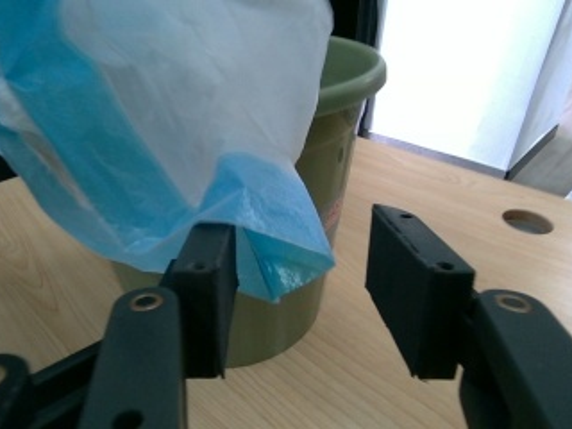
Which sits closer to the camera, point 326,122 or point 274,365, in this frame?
Point 326,122.
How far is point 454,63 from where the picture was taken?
Approximately 1681 mm.
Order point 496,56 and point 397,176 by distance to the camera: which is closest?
Point 397,176.
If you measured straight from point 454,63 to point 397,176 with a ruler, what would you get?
Approximately 1413 mm.
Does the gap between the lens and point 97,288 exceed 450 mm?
No.
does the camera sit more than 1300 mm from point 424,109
Yes.
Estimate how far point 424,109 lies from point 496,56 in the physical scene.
Approximately 357 mm.
